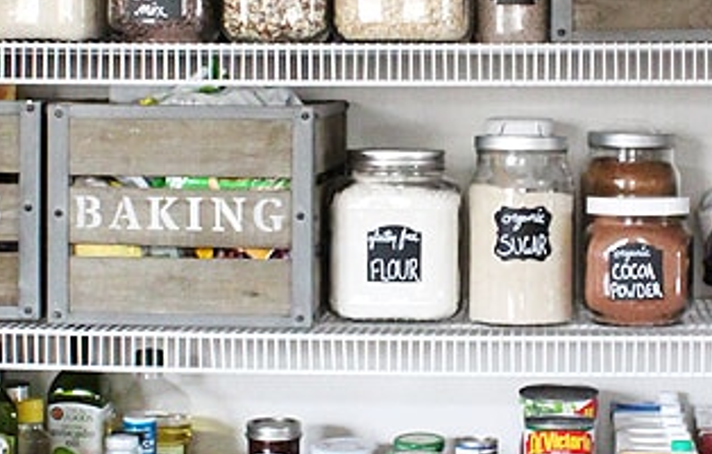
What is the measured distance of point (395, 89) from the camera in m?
2.42

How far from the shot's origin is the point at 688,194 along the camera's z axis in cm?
239

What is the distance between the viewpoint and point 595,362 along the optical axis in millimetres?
2135

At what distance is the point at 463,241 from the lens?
2.32m

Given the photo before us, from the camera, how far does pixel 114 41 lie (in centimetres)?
221

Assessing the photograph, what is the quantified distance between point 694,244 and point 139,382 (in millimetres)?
768

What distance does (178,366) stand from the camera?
2.26m

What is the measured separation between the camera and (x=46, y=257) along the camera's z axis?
7.30ft

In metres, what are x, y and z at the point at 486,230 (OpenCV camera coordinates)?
(0.16, 0.00, 2.19)

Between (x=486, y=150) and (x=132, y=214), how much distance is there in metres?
0.43

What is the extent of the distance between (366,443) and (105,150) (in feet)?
1.69

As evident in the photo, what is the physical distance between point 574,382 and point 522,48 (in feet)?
1.79

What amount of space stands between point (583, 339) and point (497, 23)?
39 centimetres

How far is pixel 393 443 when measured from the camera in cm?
236

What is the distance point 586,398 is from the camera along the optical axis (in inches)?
88.7

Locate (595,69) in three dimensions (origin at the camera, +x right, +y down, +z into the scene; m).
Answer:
(0.29, -0.19, 2.19)

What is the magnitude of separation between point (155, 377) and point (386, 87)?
0.51m

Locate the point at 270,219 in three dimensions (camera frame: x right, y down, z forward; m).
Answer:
(-0.10, -0.01, 2.17)
